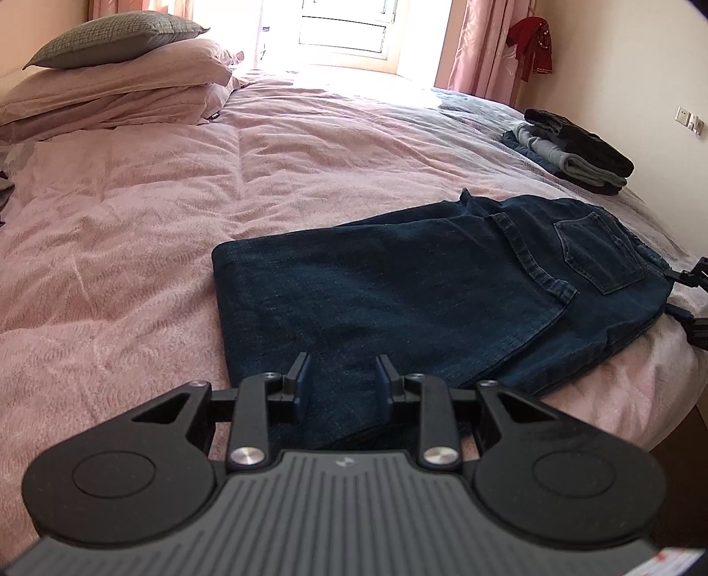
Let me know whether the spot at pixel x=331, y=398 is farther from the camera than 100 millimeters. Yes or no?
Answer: yes
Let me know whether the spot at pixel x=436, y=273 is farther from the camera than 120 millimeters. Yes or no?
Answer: yes
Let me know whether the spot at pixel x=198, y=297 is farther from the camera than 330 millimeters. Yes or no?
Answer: no
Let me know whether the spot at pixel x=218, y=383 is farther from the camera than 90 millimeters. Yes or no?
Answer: yes
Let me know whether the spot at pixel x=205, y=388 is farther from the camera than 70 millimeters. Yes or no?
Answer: yes
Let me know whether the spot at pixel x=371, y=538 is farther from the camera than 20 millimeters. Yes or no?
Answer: yes
